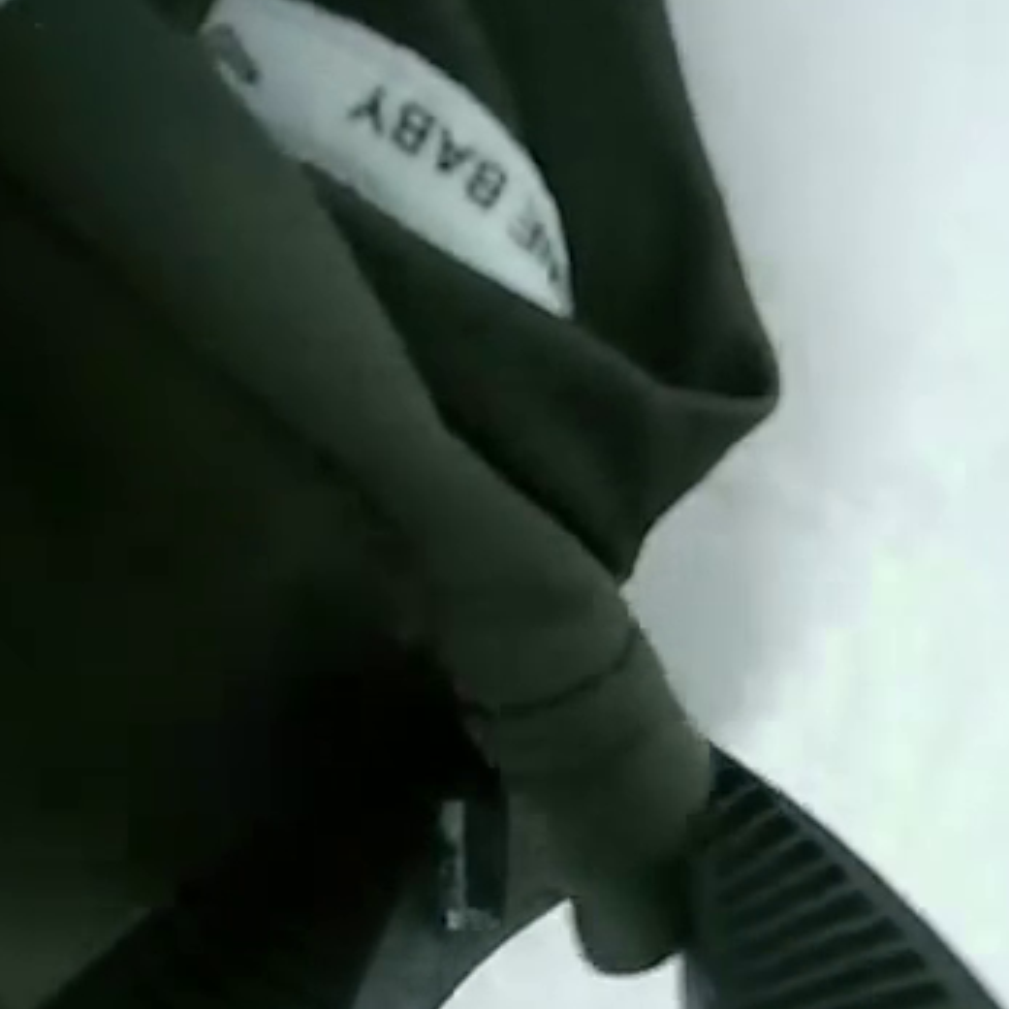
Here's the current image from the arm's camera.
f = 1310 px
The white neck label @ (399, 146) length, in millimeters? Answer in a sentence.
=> In real life, the white neck label @ (399, 146) is about 28 millimeters long.
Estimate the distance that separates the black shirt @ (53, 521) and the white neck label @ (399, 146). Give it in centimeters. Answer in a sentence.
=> The actual distance between the black shirt @ (53, 521) and the white neck label @ (399, 146) is close to 4.6 centimeters.
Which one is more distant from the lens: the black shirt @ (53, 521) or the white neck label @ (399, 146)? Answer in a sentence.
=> Comparing the white neck label @ (399, 146) and the black shirt @ (53, 521), the more distant object is the black shirt.
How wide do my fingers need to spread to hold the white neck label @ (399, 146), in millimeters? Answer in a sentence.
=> To grasp the white neck label @ (399, 146), the gripper must open about 10 millimeters.
